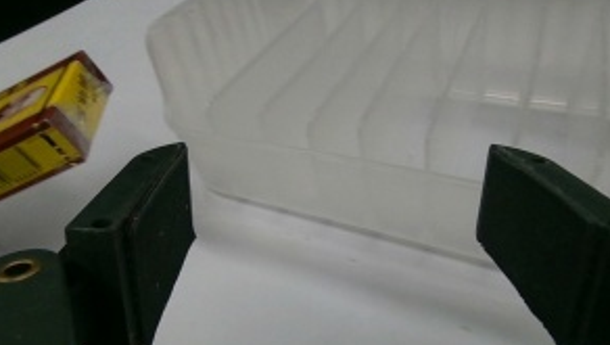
(1) For the log: distance between the spot at pixel (42, 51) and the spot at pixel (38, 143)?
(A) 16.6cm
(B) 34.4cm
Solution: (B) 34.4cm
(2) Need to know the nearer one: the spot at pixel (38, 143) or the spot at pixel (358, 107).
(A) the spot at pixel (358, 107)
(B) the spot at pixel (38, 143)
Solution: (B) the spot at pixel (38, 143)
(3) how far behind the spot at pixel (15, 228), depth-wise, is the spot at pixel (42, 51)?
(A) 7.2cm
(B) 19.9cm
(C) 12.0cm
Solution: (B) 19.9cm
